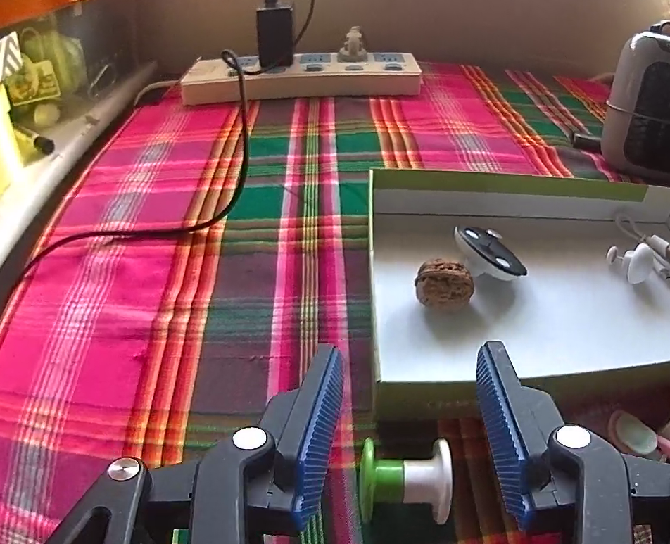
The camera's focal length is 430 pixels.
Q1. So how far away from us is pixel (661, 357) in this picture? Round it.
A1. About 19 centimetres

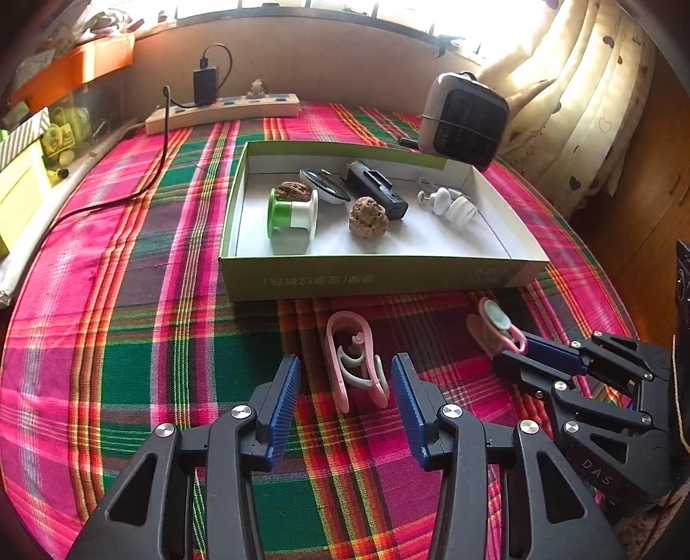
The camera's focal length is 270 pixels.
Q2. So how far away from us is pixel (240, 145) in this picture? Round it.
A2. About 26 centimetres

